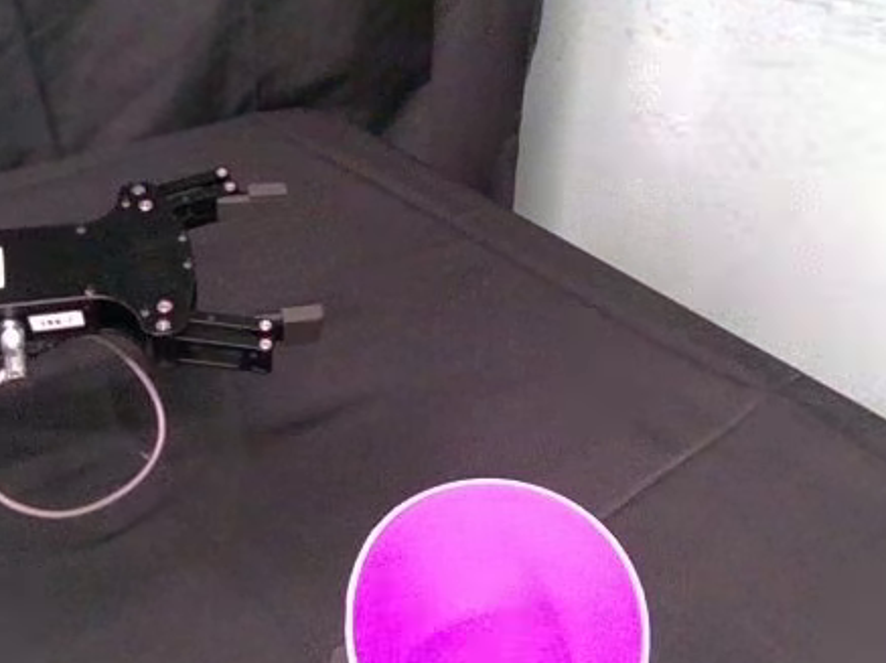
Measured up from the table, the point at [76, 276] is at 12.7 centimetres.
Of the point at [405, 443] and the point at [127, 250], the point at [127, 250] is higher.
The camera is 30.5 centimetres above the table.
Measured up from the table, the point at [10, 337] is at 11.4 centimetres.
